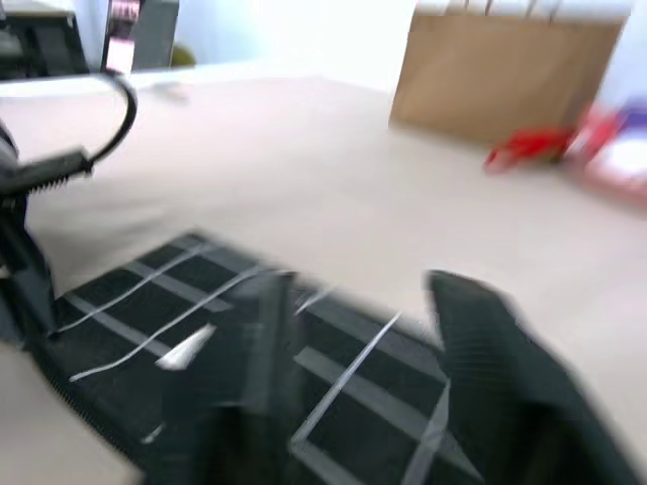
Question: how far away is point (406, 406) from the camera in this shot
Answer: 15.8 centimetres

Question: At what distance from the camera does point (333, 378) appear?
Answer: 16.8 centimetres

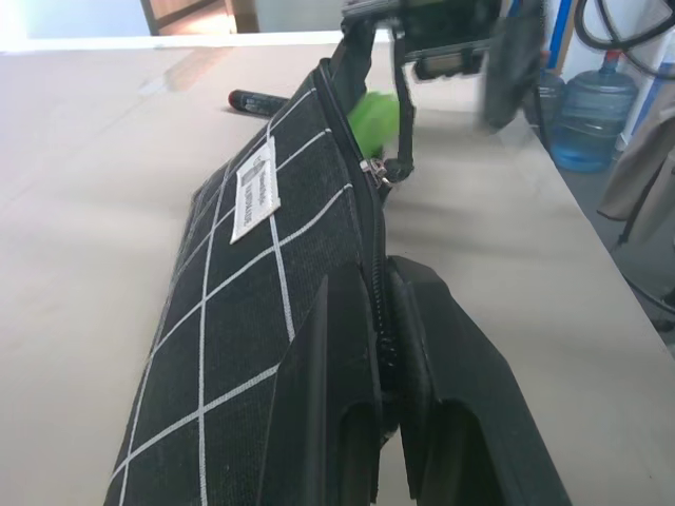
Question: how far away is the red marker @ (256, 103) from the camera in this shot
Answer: 38.4 centimetres

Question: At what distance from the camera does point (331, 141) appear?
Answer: 14.8 centimetres

